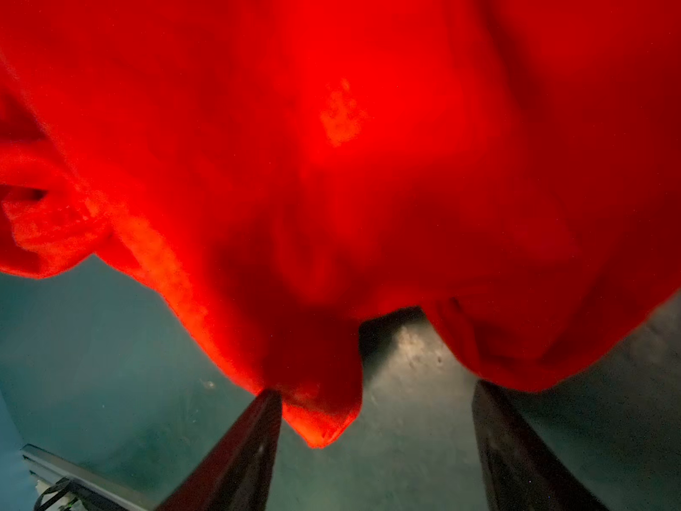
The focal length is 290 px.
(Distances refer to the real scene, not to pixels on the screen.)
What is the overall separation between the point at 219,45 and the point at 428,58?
49 millimetres

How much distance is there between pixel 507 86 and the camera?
0.06 meters

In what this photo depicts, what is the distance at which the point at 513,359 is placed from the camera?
0.08 m

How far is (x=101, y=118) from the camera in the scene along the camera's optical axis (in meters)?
0.07

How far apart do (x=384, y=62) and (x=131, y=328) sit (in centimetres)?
24.2

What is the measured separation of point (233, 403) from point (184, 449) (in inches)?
3.45

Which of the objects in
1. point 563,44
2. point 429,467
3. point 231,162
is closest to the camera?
point 563,44

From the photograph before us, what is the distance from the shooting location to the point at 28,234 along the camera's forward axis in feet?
0.40

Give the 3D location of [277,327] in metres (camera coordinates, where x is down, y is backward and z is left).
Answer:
(0.021, -0.093, 0.019)

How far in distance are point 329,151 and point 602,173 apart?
66 millimetres

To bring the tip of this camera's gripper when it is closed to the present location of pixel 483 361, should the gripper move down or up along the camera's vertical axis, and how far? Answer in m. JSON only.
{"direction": "up", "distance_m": 0.019}

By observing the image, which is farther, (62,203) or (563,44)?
(62,203)

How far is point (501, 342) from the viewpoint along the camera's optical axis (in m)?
0.08

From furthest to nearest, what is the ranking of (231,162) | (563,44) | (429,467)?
(429,467) > (231,162) > (563,44)

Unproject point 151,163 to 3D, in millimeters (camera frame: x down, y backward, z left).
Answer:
(-21, -73, 46)

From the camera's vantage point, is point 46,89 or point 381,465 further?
point 381,465

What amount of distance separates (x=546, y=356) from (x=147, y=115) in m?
0.12

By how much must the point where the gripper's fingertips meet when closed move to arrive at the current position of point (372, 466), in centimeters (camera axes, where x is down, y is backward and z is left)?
(4.3, -3.8, -0.8)

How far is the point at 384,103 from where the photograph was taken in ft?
0.22

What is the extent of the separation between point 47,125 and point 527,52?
10.6 centimetres

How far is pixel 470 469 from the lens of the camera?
10.7 centimetres

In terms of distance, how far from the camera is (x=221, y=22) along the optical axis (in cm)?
6.7

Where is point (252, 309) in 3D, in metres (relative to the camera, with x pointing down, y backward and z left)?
(0.015, -0.090, 0.026)

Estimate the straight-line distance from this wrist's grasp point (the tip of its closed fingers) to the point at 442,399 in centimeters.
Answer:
3.3

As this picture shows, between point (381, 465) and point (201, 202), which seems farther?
point (381, 465)

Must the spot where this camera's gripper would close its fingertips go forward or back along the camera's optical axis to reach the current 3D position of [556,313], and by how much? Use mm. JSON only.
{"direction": "back", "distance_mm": 26}

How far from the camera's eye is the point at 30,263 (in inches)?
5.67
